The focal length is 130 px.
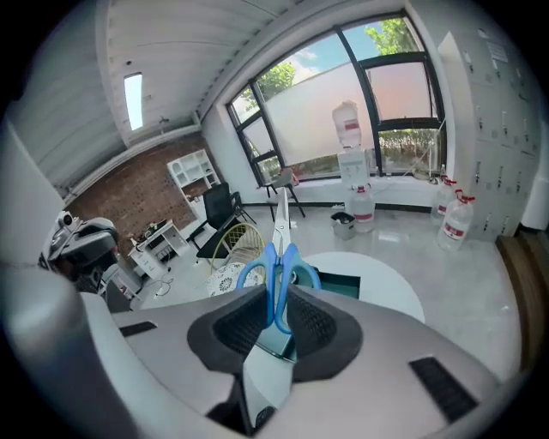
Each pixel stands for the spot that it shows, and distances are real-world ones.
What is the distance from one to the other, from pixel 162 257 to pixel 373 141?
526.7cm

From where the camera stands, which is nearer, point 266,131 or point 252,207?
point 266,131

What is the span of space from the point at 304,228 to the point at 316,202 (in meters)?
0.69

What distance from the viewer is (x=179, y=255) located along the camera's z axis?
2818mm

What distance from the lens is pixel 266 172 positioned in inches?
127.71

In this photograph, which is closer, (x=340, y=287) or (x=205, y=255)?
(x=340, y=287)

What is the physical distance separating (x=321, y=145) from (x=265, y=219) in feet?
5.98

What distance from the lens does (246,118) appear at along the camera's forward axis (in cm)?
253.9

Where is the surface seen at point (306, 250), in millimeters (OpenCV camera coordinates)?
(391, 326, 1614)

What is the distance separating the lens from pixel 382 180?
153.6cm

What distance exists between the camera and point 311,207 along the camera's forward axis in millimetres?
2483

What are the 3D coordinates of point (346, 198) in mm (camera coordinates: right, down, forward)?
(943, -355, 1586)

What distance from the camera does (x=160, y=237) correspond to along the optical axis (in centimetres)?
282.3

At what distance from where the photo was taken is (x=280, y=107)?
6.532 feet

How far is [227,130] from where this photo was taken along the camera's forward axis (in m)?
2.72

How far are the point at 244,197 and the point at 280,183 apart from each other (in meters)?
2.13

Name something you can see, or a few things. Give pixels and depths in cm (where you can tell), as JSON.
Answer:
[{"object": "box", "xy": [345, 284], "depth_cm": 36.1}, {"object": "scissors", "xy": [277, 256]}]

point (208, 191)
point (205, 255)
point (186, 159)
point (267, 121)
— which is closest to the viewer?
point (205, 255)
